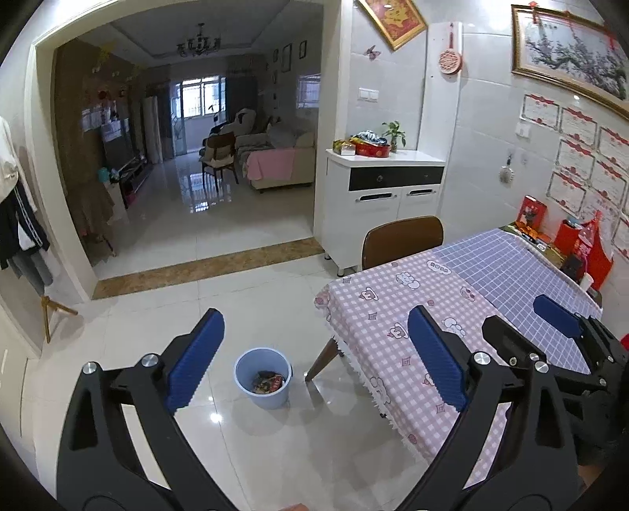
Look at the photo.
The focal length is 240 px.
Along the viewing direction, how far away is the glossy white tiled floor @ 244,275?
approx. 178.1 cm
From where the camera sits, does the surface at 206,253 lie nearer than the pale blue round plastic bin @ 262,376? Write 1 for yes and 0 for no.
0
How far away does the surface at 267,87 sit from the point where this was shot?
approx. 460.2 cm
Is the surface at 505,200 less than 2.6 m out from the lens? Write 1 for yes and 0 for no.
1
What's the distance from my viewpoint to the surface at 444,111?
approx. 150.7 cm
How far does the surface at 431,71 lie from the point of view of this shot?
approx. 145.2 cm
